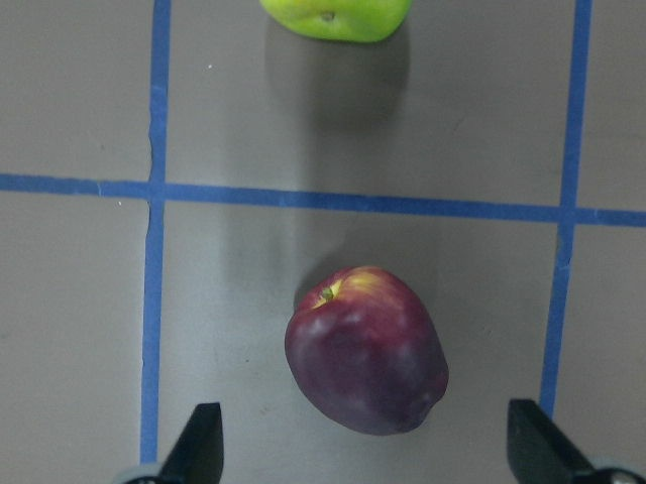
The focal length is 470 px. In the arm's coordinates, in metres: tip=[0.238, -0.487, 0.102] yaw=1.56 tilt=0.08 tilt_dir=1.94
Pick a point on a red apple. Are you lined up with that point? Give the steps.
Red apple: pixel (364, 352)
Where the gripper would land: (344, 356)
Offset right in the picture ≈ 0.009 m
Offset up in the picture ≈ 0.002 m
Picture right, in the arm's axes = (cos(yaw), sin(yaw)) = (cos(1.56), sin(1.56)) = (0.011, 1.000)
Picture up, in the arm's axes = (-sin(yaw), cos(yaw)) = (-1.000, 0.011)
Move = offset right · picture right + offset up · picture up = 0.009 · (0.011, 1.000) + 0.002 · (-1.000, 0.011) = (-0.002, 0.009) m
New position = tip + move = (0.238, -0.487) + (-0.002, 0.009) = (0.236, -0.478) m
Length of the move = √((-0.002)² + 0.009²) = 0.009 m
Lined up (within 0.02 m)? 0.009 < 0.02, so yes
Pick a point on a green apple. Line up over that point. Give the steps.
Green apple: pixel (350, 20)
Where the gripper would land: (344, 356)
Offset right in the picture ≈ 0.007 m
Offset up in the picture ≈ 0.158 m
Picture right, in the arm's axes = (cos(yaw), sin(yaw)) = (cos(1.56), sin(1.56)) = (0.011, 1.000)
Picture up, in the arm's axes = (-sin(yaw), cos(yaw)) = (-1.000, 0.011)
Move = offset right · picture right + offset up · picture up = 0.007 · (0.011, 1.000) + 0.158 · (-1.000, 0.011) = (-0.158, 0.009) m
New position = tip + move = (0.238, -0.487) + (-0.158, 0.009) = (0.080, -0.478) m
Length of the move = √((-0.158)² + 0.009²) = 0.158 m
Lined up before the move (within 0.02 m)? 0.158 ≥ 0.02, so no
